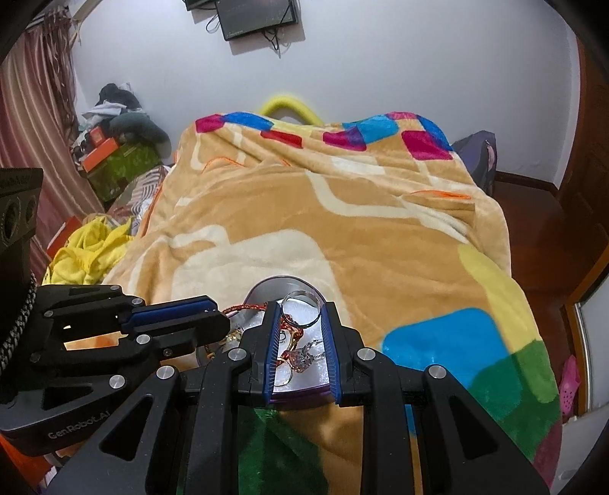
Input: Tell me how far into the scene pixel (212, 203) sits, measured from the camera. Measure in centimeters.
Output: 30.0cm
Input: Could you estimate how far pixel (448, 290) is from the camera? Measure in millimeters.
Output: 166mm
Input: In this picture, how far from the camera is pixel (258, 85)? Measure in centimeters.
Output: 106.3cm
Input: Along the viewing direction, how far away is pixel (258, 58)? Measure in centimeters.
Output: 93.4cm
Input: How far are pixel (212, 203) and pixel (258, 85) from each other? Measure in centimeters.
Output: 115.6cm
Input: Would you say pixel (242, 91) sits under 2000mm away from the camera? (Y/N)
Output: Y
